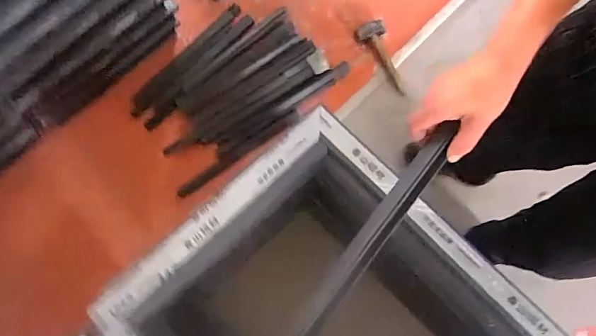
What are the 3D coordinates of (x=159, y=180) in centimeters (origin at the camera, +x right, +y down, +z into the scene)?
(-43.1, 3.9, 136.1)

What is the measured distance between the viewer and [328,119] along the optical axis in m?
0.781

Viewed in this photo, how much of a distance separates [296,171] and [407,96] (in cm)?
78.7

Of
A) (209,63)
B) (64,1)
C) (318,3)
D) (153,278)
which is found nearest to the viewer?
(153,278)

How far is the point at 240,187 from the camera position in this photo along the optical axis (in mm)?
773

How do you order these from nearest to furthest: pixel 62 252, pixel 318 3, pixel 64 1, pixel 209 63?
pixel 64 1 → pixel 62 252 → pixel 209 63 → pixel 318 3

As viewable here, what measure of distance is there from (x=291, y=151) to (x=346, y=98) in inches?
26.78

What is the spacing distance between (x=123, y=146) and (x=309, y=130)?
77.0 centimetres

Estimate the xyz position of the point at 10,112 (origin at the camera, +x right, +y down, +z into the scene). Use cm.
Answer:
(-80.0, -15.4, 121.5)

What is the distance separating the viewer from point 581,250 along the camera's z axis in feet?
2.174

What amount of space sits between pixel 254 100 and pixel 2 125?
2.345 ft

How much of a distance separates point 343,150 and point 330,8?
3.350ft

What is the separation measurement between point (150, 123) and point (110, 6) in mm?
349

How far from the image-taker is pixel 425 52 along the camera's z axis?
4.705ft

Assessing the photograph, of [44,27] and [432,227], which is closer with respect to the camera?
[432,227]

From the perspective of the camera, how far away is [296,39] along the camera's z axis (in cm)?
142.0

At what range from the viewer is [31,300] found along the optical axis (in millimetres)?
1215

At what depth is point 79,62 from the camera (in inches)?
49.40

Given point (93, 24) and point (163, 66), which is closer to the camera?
point (93, 24)

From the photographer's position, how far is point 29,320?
1.206 meters

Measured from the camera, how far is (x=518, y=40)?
457mm

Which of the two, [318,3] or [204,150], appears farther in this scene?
[318,3]

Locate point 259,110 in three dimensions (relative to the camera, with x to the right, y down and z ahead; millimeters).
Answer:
(-122, -182, 1382)
